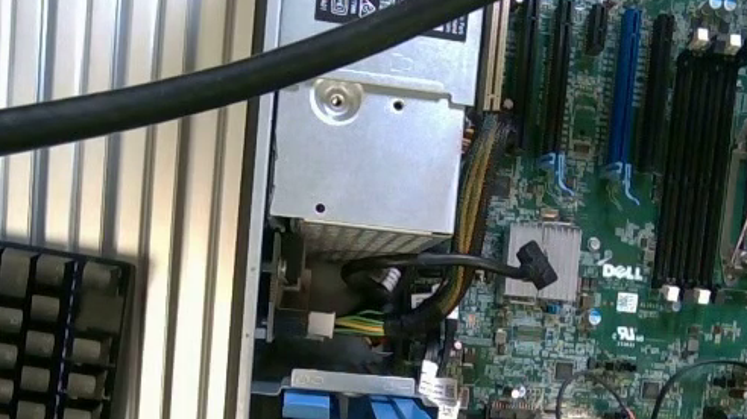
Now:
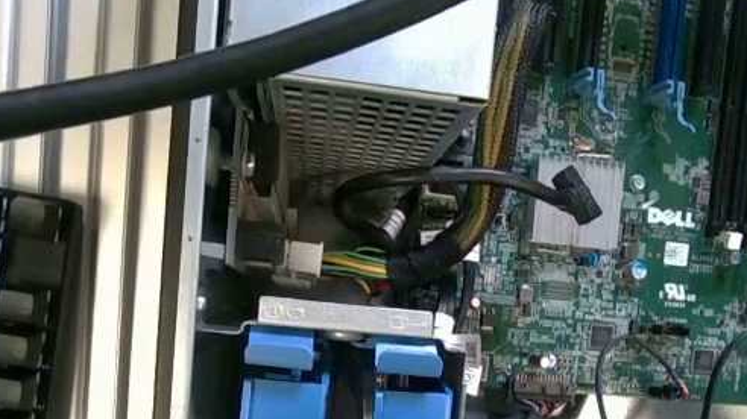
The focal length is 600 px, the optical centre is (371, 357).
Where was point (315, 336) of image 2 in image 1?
[330, 395]
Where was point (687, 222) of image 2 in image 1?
[636, 275]
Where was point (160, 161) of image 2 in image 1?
[198, 227]
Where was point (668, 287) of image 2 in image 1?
[620, 330]
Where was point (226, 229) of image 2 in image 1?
[267, 318]
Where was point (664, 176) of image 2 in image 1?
[616, 238]
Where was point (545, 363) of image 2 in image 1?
[516, 394]
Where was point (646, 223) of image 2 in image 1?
[601, 277]
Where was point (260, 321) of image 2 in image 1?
[292, 386]
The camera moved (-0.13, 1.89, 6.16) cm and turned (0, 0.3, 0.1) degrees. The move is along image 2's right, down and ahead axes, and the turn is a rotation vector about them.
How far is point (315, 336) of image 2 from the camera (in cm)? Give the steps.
In image 1: (330, 395)
Lens distortion: small
Without the rotation = (330, 395) rotated by (0, -0.3, -0.1) degrees = (327, 395)
Disparity in y = 395 − 336 = 59 px
Pixels from centre = 395 − 357 = 38 px
Depth = (focal length × move down − pixels from centre × move ahead) / disparity = (600 × 1.89 − 38 × 6.16) / 59 = (1134 − 234.08) / 59 = 899.92 / 59 = 15.3 cm
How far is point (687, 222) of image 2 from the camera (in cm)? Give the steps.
In image 1: (636, 275)
Lens distortion: small
Without the rotation = (636, 275) rotated by (0, -0.3, -0.1) degrees = (632, 275)
Disparity in x = 632 − 687 = -55 px
Pixels from centre = 632 − 371 = 261 px
Depth = (focal length × move right − pixels from centre × move ahead) / disparity = (600 × (-0.13) − 261 × 6.16) / (-55) = (-78 − 1607.76) / (-55) = -1685.76 / (-55) = 30.7 cm
